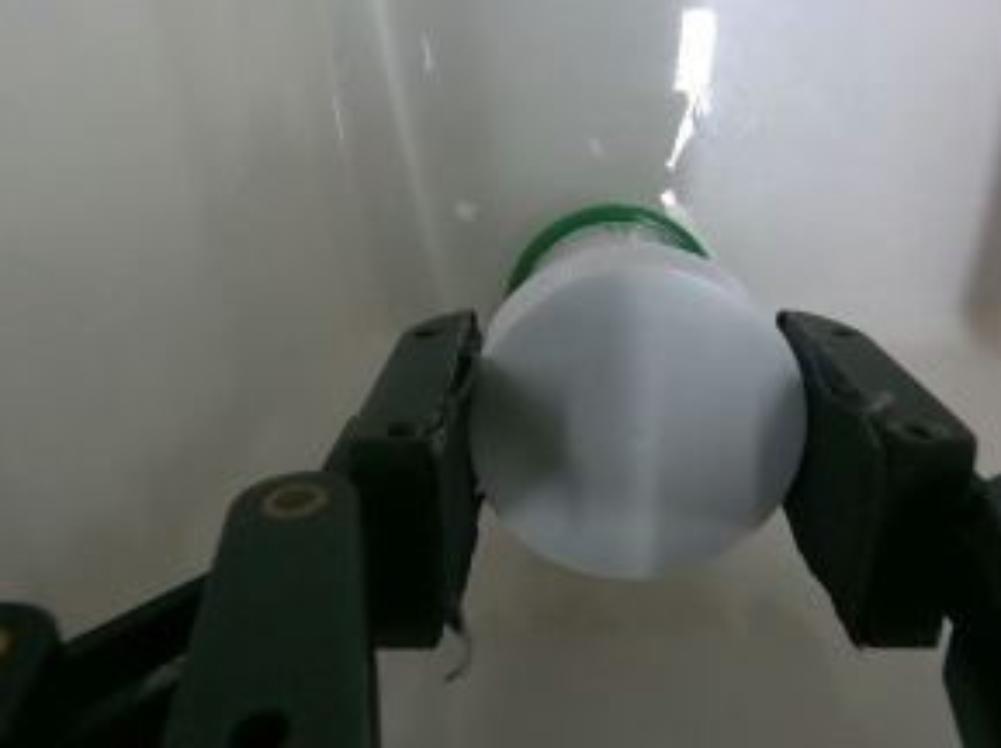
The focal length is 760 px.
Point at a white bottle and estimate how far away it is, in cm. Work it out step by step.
Position in the image: (632, 438)
Edges: (511, 524), (739, 287)
Size in the image = √((739 − 511)² + (524 − 287)²) = 329 px
Actual size ≈ 3.9 cm
Depth = focal length × actual size / size in the image = 760 × 3.9 / 329 = 9.0 cm
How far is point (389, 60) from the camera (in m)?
0.14
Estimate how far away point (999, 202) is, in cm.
16.2
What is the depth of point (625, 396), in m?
0.09
